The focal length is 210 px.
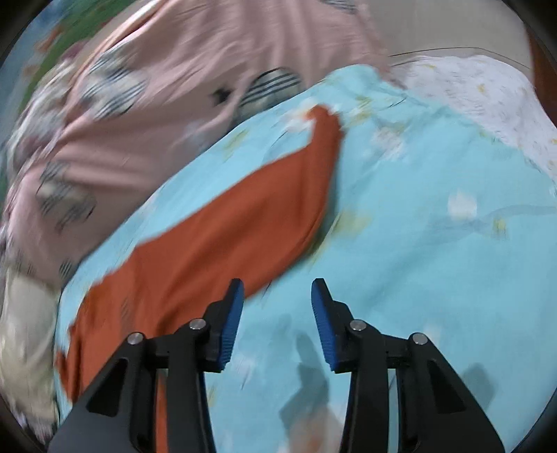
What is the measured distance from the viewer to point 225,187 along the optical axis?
1.047 feet

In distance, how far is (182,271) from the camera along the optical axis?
0.25 metres

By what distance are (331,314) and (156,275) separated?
0.929 ft

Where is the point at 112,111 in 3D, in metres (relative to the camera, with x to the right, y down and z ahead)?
(-0.337, -0.245, 0.296)

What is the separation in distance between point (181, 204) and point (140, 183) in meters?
0.15

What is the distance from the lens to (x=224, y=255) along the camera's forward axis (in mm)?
251

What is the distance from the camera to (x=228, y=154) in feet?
1.19

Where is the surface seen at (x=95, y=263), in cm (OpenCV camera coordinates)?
(-49.4, 9.2, 43.1)

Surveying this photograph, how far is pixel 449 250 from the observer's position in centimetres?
14.1

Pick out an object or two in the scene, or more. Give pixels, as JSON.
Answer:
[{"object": "white floral cover", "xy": [487, 104]}]

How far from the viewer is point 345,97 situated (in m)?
0.31

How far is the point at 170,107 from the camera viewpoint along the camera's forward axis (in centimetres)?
33.5

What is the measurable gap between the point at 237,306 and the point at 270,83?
411 mm

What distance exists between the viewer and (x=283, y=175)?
0.27m

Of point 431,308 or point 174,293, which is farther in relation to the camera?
point 174,293

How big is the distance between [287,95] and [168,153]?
27.4 centimetres

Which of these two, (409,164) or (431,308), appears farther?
(409,164)

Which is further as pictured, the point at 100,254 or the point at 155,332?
the point at 100,254
